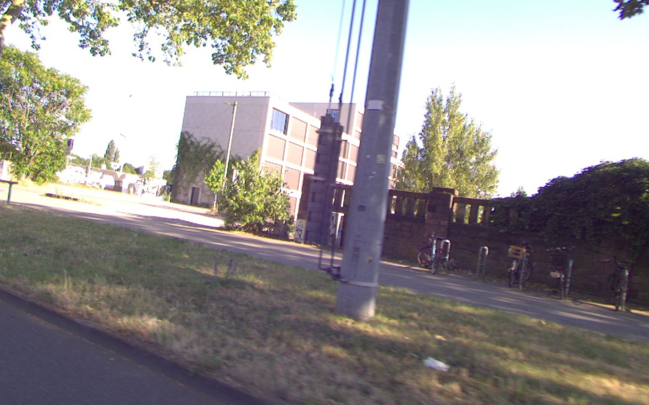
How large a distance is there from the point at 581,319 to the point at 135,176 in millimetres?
57202

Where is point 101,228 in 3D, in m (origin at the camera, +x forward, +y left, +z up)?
(11.90, 5.77, -0.64)

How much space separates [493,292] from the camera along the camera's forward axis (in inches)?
416

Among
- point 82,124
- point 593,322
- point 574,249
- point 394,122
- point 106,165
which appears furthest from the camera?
point 106,165

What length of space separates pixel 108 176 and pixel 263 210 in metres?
44.8

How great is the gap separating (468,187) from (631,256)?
1695 cm

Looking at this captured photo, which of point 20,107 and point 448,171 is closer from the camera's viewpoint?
point 448,171

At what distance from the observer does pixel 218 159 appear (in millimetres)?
60737

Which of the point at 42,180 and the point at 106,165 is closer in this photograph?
the point at 42,180

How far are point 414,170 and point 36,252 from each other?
21.9m

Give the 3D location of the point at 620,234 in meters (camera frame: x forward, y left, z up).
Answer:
(12.42, -7.60, -0.80)

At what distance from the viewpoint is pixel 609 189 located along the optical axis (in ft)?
40.2

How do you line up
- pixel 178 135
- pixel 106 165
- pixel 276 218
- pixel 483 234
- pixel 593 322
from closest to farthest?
pixel 593 322, pixel 483 234, pixel 276 218, pixel 106 165, pixel 178 135

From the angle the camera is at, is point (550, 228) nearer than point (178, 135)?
Yes

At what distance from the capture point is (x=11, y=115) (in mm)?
31299

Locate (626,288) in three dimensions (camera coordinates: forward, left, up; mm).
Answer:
(10532, -6574, -1786)

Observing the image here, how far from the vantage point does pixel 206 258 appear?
366 inches

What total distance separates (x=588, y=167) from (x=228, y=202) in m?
11.3

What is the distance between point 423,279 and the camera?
11.1 m

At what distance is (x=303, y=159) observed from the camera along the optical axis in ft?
217

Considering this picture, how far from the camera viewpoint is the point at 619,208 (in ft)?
39.3

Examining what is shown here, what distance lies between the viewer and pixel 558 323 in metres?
7.76

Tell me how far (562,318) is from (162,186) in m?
59.9
